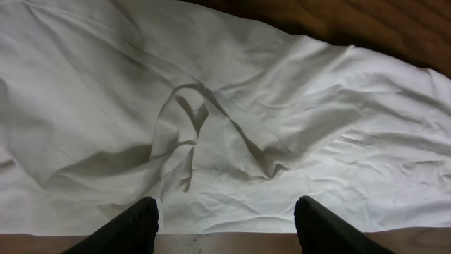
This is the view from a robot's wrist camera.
jaws-to-garment near <204, 111> translation (millimeters; positive means right and up and forward): (-17, 4, 97)
